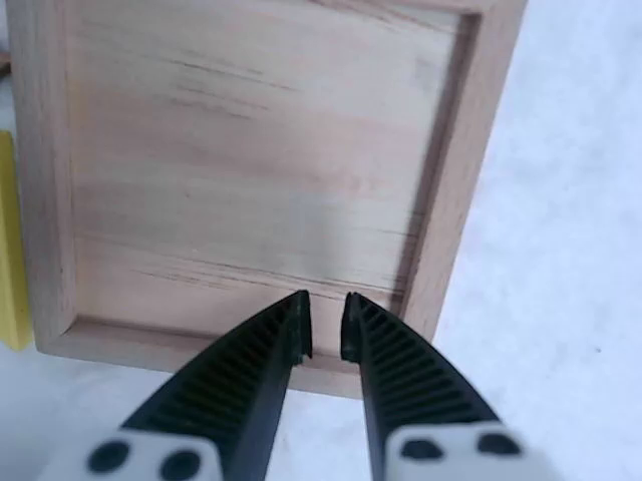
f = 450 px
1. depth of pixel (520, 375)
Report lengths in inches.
Approx. 5.8 in
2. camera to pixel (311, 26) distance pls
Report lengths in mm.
Approx. 113 mm
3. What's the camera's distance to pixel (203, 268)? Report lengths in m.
Approx. 0.136 m
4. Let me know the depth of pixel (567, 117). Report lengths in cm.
Approx. 11.9 cm
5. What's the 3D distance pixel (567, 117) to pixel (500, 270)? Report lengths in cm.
Approx. 4.6 cm
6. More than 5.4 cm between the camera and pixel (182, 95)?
Yes
